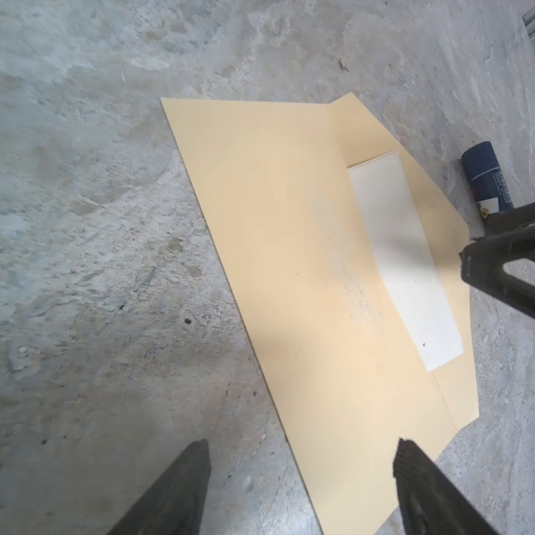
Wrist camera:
<question>If the robot picked up the envelope at (296, 259), which horizontal direction would it need to carry it to reach the letter at (403, 259)?</question>
<answer>Right</answer>
<question>which vertical way in the frame should the gripper move to stay clear of the envelope at (296, 259)?</question>
<answer>Down</answer>
